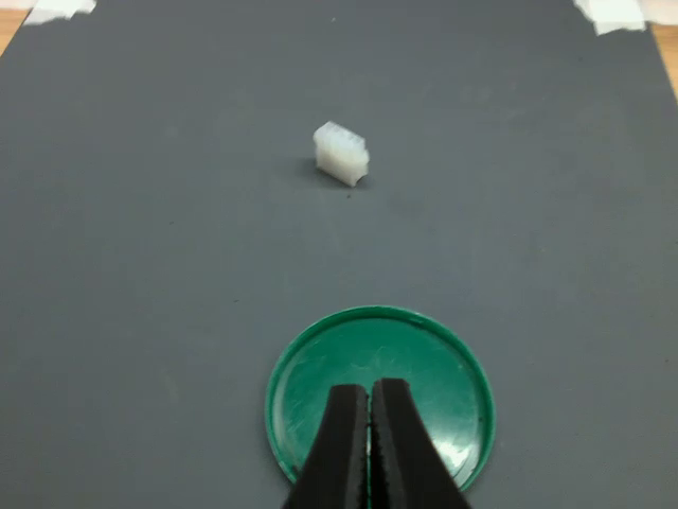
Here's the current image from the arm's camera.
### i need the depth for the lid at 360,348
Roughly 0.278 meters

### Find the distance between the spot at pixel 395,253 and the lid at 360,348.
Roughly 0.050 meters

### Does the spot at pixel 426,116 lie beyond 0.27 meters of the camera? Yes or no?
Yes

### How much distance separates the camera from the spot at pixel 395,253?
Roughly 0.302 meters

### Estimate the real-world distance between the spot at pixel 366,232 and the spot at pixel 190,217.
Roughly 0.086 meters

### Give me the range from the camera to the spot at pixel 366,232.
Roughly 0.309 meters

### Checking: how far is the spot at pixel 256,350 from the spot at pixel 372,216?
Roughly 0.087 meters

